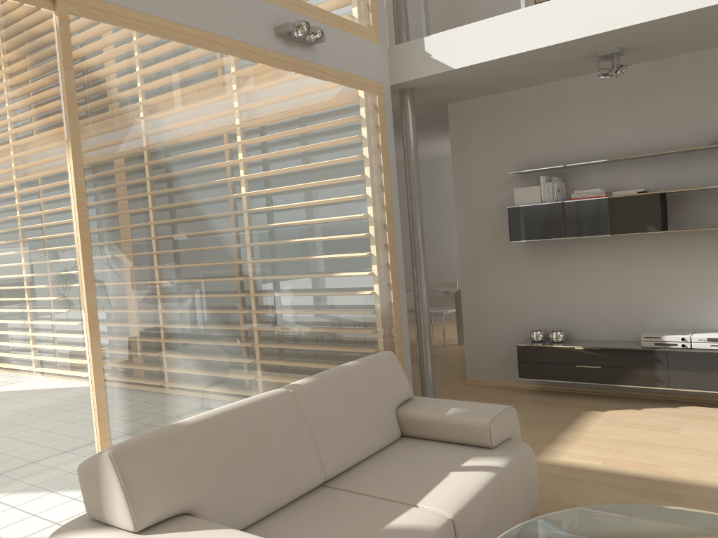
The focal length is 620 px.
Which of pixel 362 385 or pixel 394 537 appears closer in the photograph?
pixel 394 537

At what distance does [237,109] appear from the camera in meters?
3.64

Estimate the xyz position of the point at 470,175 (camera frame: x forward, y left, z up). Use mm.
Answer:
(5864, -1055, 883)

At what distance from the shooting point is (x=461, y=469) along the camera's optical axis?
2745 mm

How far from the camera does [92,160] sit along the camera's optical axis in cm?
288

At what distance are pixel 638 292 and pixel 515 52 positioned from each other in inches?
86.6

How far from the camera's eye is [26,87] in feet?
8.77

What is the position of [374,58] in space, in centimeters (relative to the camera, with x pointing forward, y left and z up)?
(485, -12, 164)

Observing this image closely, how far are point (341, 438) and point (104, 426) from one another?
1103 mm

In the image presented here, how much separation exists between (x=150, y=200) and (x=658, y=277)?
3.95m

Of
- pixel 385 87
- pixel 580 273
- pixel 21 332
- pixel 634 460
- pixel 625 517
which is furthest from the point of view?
pixel 580 273

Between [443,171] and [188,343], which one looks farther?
[443,171]

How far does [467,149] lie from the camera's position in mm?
5865

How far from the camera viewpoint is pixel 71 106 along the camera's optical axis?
2806 millimetres

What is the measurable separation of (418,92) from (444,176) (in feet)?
16.2

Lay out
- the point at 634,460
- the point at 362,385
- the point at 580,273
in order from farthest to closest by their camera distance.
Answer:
the point at 580,273 → the point at 634,460 → the point at 362,385

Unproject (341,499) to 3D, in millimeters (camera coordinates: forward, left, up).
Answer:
(2529, 70, -940)

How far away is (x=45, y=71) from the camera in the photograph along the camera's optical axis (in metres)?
2.75

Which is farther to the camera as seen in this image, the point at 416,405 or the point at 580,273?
the point at 580,273

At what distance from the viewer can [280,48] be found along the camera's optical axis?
3.96m

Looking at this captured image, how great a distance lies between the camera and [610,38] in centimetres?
422

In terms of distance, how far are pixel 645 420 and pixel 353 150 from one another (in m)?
2.90

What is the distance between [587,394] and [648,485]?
196 cm
